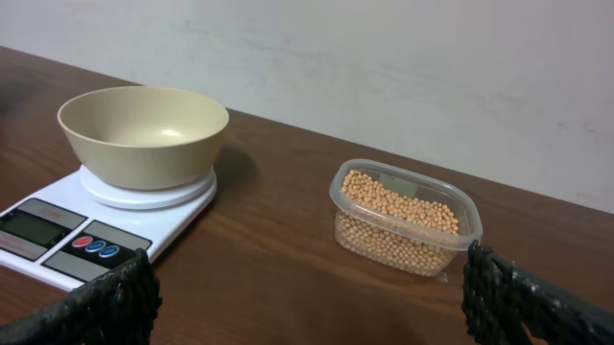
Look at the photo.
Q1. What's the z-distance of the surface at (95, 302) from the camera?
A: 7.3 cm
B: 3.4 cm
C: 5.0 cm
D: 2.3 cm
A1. A

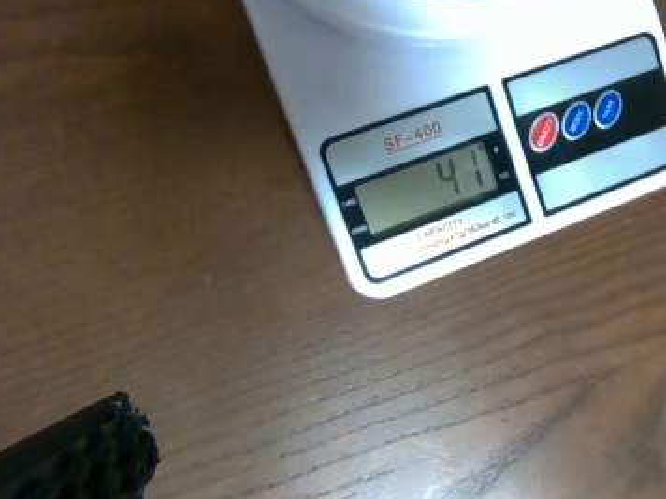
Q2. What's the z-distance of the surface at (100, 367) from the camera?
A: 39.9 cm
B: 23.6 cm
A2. B

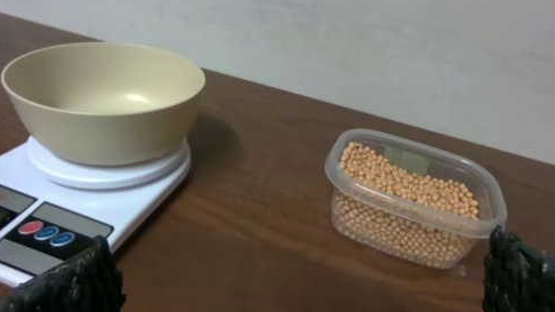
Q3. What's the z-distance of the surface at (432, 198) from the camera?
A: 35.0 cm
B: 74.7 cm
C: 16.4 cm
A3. A

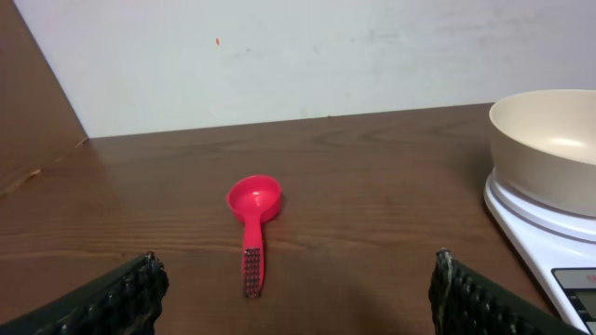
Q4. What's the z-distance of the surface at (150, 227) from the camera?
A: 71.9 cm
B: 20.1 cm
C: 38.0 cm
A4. C

